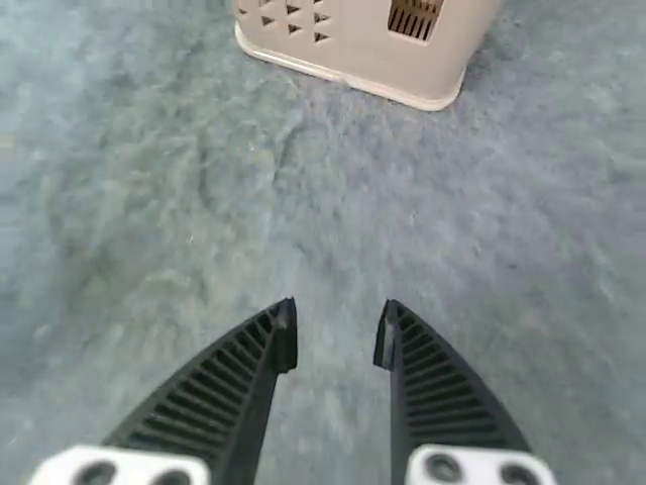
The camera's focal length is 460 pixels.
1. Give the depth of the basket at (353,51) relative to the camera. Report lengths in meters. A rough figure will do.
0.25 m
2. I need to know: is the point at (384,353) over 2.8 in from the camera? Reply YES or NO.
YES
